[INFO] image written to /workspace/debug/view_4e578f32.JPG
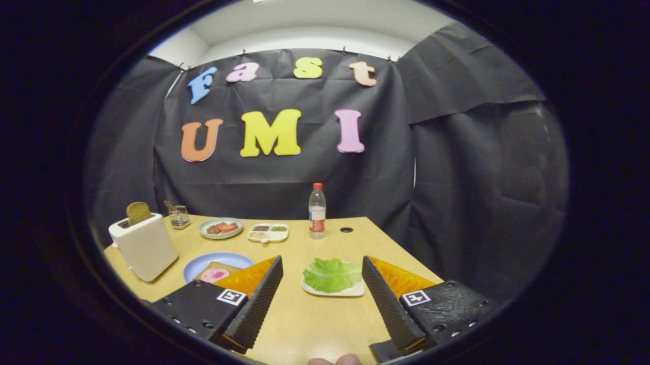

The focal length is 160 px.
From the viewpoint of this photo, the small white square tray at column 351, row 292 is 27.0 cm away.
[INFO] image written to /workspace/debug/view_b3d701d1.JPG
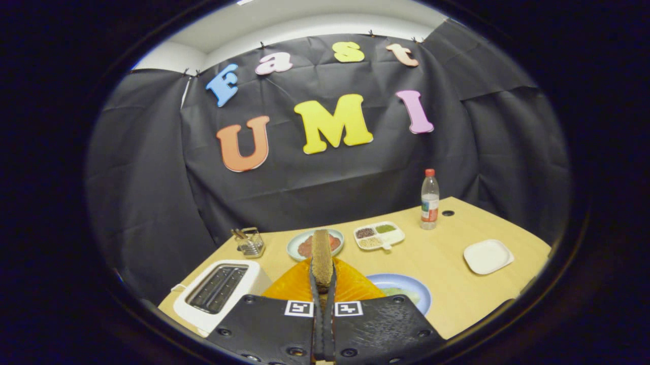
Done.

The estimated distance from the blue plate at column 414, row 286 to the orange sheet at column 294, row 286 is 29.0 cm.
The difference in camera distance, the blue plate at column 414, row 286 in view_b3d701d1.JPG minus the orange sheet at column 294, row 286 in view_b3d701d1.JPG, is 14.8 cm.
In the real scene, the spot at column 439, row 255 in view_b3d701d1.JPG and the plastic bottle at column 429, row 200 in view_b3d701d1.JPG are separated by 21.1 cm, point to point.
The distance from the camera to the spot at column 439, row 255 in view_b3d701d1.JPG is 32.8 cm.
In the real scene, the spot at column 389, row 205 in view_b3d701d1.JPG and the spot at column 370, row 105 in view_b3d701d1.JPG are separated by 62.3 cm, point to point.
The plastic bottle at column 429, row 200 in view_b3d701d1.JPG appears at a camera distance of 46.2 cm.
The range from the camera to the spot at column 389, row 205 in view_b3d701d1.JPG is 83.9 cm.
